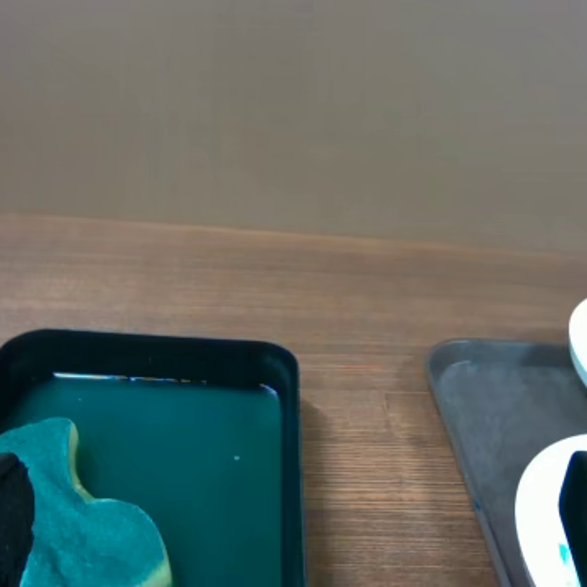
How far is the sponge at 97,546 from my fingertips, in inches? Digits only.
6.7
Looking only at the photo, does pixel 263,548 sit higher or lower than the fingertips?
Lower.
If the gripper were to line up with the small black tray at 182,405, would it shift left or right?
left
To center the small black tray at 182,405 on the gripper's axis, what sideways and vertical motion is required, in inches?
left by 2.9, down by 5.7
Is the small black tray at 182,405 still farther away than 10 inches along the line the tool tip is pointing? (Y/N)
N.
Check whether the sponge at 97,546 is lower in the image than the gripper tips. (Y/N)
Y.
